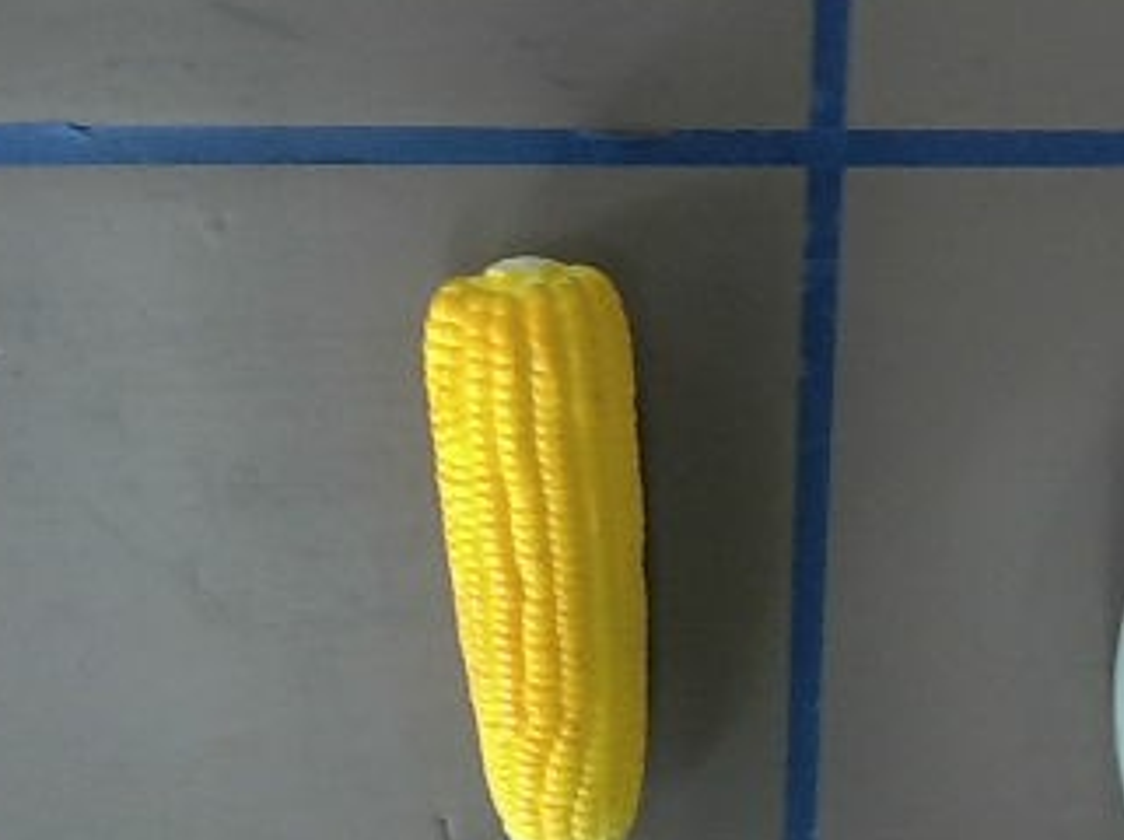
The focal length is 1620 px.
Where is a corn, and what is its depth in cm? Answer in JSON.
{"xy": [526, 341], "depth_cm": 39.1}
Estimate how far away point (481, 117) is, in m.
0.420
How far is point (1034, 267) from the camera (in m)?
0.451
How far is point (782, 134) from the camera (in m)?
0.432
